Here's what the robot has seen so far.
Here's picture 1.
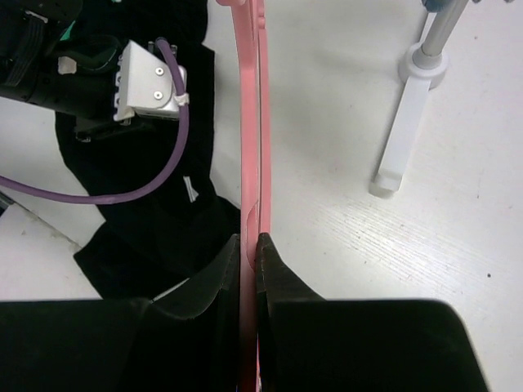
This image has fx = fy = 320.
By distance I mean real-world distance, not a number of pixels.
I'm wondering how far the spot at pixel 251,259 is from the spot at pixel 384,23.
48.9 centimetres
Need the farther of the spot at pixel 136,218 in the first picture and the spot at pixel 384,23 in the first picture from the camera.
The spot at pixel 384,23 in the first picture
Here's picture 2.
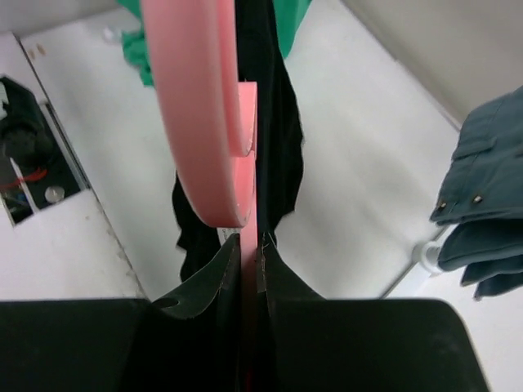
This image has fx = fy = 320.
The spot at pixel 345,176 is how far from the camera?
61.8 centimetres
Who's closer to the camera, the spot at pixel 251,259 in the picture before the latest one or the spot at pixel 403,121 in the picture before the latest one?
The spot at pixel 251,259 in the picture before the latest one
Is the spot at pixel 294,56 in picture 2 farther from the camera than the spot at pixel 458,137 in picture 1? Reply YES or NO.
YES
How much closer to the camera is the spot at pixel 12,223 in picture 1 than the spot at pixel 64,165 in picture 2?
11.1 centimetres
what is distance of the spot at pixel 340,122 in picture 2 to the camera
66.1 centimetres
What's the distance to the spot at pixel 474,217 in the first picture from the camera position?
38.3 centimetres
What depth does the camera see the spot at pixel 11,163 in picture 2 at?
55.3 centimetres
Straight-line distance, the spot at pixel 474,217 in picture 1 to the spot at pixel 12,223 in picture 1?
61.0 centimetres
